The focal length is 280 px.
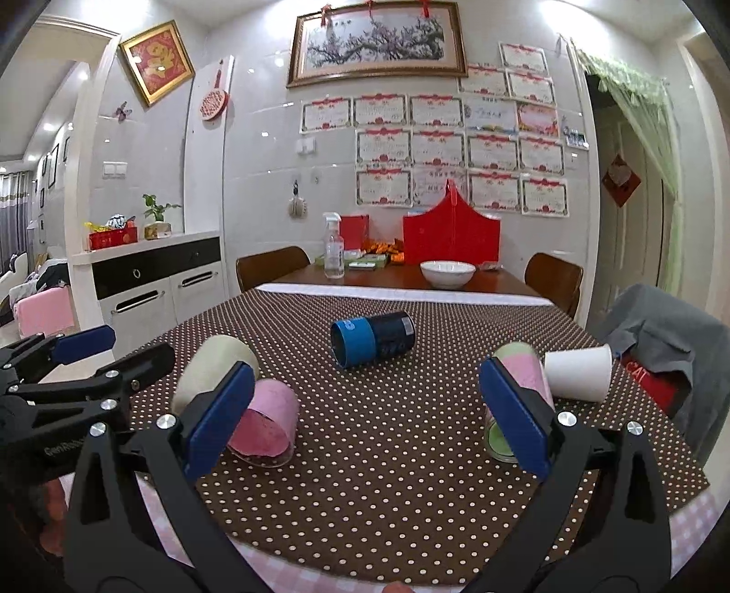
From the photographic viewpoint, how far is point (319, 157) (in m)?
1.350

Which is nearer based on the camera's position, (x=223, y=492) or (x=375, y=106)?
(x=223, y=492)

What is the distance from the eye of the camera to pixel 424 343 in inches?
17.92

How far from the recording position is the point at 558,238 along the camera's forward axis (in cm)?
120.0

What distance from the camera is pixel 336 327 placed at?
0.396 meters

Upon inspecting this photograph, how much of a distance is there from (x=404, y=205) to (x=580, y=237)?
3.201ft

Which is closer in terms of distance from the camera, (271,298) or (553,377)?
(553,377)

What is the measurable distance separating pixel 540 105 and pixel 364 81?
94.4 centimetres

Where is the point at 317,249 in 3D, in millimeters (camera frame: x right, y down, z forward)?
(-253, -172, 1461)

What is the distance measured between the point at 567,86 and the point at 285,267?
177.3 centimetres

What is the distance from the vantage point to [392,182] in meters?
1.313

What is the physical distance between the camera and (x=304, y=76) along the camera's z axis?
4.080 ft

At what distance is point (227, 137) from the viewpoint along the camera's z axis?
1416 mm

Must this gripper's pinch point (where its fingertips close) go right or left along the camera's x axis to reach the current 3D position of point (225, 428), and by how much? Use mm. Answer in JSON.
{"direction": "left", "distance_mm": 51}

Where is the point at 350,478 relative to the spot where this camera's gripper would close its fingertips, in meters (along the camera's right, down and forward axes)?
(-0.014, 0.130, 0.067)

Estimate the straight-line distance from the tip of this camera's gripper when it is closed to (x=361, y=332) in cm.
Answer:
24.0

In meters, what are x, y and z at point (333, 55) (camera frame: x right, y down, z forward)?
(-0.182, -1.262, 1.182)

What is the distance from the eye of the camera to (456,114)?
45.97 inches

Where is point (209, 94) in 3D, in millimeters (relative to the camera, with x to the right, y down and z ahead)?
(-1005, -1203, 1296)

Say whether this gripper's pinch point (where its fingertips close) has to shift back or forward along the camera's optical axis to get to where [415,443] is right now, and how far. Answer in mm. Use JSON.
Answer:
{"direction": "forward", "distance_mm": 109}

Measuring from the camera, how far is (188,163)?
1470mm

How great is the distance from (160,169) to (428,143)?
5.181ft

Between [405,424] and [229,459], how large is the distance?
0.181m

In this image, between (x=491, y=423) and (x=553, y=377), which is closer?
(x=491, y=423)

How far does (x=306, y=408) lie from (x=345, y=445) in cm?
7.6

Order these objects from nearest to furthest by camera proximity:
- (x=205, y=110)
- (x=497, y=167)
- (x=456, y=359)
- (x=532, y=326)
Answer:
(x=456, y=359) → (x=532, y=326) → (x=497, y=167) → (x=205, y=110)

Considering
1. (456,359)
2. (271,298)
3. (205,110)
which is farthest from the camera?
(205,110)
